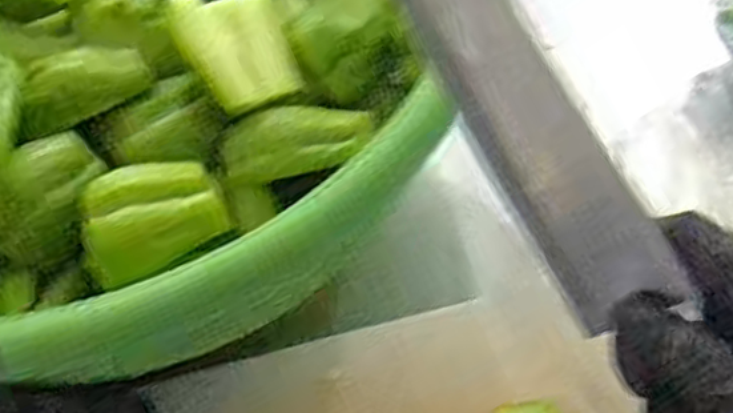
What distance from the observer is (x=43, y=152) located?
0.402 m

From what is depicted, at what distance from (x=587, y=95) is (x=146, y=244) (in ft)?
1.766

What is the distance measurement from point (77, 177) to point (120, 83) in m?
0.054

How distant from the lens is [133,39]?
456 mm

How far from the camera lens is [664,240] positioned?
0.902 feet

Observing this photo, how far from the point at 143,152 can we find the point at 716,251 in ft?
0.916

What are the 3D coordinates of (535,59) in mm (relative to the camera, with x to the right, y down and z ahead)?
(56, -49, 274)

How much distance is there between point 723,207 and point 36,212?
427 mm

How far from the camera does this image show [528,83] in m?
0.277

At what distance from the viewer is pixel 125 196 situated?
38.7 centimetres

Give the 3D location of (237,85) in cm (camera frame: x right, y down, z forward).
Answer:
(-6.5, -6.1, 42.2)

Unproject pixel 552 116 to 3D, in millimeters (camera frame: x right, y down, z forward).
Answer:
(62, -30, 277)

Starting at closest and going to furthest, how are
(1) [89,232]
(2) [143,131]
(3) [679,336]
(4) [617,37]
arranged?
(3) [679,336], (1) [89,232], (2) [143,131], (4) [617,37]

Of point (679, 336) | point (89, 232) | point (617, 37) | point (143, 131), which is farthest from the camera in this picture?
point (617, 37)

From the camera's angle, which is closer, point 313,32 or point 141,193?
point 141,193

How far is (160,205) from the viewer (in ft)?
1.291

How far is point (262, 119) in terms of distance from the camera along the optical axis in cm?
43.0

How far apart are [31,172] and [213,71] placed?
0.328 ft

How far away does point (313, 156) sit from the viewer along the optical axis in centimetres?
41.8

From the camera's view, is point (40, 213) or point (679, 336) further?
point (40, 213)

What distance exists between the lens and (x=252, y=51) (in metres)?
0.429

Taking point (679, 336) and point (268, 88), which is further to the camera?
point (268, 88)

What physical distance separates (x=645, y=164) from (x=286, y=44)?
11.15 inches
